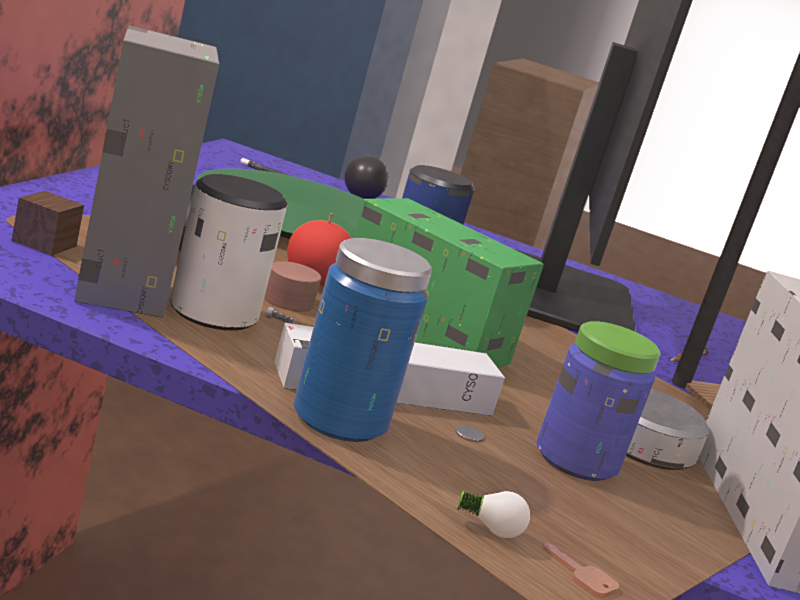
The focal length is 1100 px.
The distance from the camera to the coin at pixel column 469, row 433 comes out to 82 cm.
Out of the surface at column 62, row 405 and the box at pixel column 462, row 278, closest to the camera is the box at pixel column 462, row 278.
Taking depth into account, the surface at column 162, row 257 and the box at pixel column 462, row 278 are 25 cm apart.
